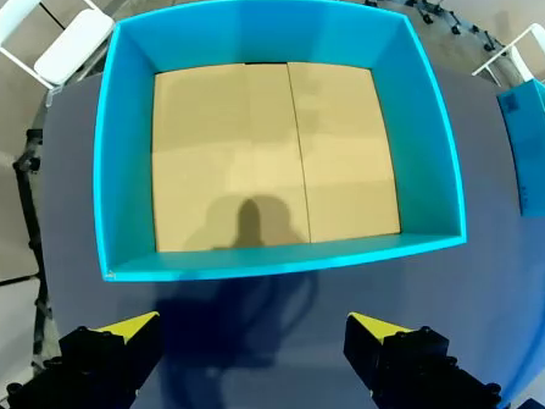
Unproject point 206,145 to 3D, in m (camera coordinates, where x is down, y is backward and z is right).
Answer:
(-0.082, -0.344, -0.090)

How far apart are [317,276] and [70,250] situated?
39.0 cm

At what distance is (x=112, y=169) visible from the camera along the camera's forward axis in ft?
0.72

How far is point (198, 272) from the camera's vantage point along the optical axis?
7.82 inches

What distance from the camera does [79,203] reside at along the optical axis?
0.32 m

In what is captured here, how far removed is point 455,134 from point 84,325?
74.8cm

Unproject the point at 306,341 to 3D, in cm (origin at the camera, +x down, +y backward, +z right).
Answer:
(19.8, -33.8, 5.3)

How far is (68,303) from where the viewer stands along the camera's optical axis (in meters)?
0.31

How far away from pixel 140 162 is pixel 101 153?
0.319 ft

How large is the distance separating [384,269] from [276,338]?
19.1 centimetres

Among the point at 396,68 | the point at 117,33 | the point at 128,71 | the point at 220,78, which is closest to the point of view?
the point at 117,33

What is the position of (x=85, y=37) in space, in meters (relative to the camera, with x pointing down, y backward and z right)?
(-0.777, -0.745, -0.812)

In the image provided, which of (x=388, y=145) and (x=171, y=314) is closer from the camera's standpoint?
(x=171, y=314)

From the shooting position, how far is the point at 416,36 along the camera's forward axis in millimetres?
244

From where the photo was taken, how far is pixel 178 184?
33.7 centimetres

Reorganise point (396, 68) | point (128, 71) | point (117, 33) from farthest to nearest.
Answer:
point (396, 68), point (128, 71), point (117, 33)

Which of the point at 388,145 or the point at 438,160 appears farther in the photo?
the point at 388,145

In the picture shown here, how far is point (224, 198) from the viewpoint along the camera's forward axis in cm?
34.1

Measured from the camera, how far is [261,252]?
293mm

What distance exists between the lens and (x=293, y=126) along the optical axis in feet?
1.17

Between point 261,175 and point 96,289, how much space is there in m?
0.31

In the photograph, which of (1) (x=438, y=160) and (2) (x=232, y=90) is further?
(2) (x=232, y=90)

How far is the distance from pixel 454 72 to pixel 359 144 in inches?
13.84
